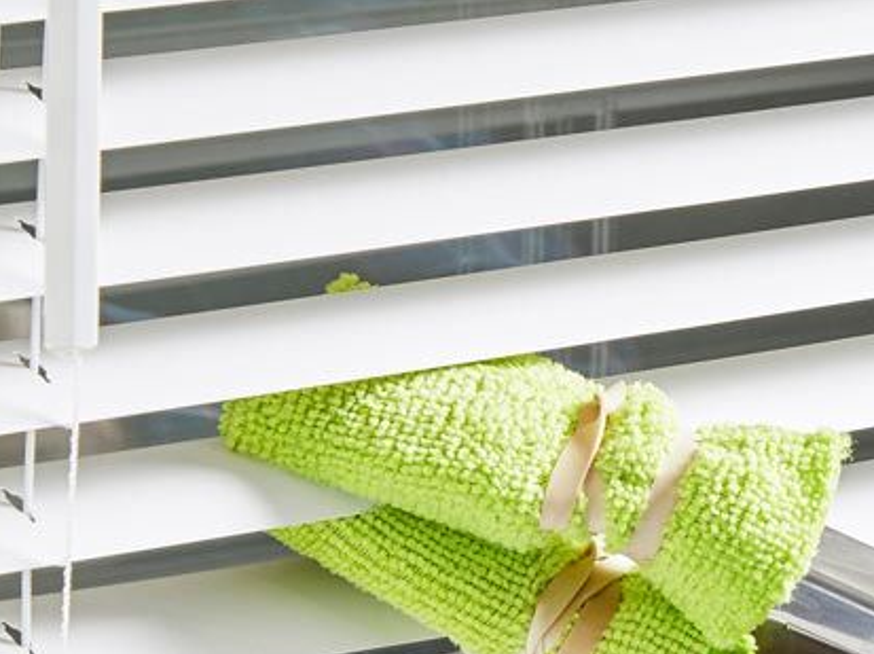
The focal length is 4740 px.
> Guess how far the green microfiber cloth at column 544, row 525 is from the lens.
Approximately 688mm.
